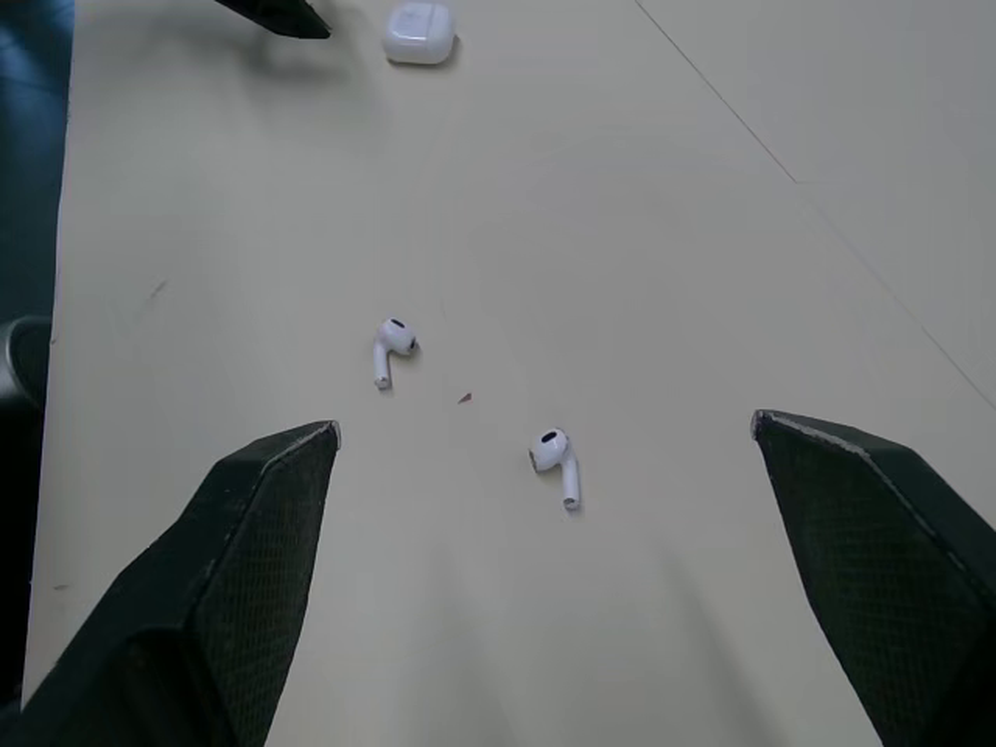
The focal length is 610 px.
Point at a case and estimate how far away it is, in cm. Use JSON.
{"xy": [420, 33], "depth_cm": 34.7}
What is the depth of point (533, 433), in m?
0.239
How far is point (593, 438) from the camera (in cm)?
23.8
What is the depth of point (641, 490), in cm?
22.7
